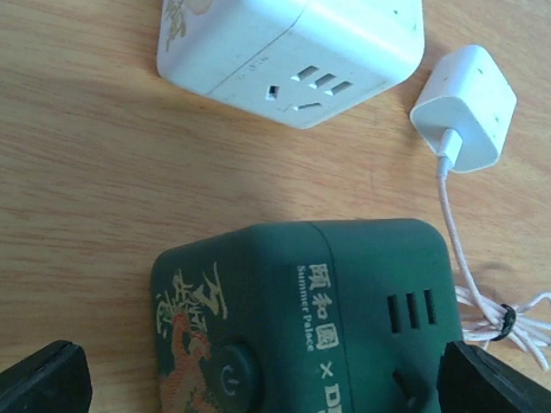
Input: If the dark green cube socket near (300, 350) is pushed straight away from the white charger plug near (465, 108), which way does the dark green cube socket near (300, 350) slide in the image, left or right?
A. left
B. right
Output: A
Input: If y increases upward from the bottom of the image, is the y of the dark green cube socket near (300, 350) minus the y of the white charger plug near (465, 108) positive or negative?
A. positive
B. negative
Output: B
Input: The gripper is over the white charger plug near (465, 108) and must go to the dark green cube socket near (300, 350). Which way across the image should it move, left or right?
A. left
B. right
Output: A
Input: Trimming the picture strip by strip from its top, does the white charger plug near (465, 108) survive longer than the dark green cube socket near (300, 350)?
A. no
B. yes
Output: A
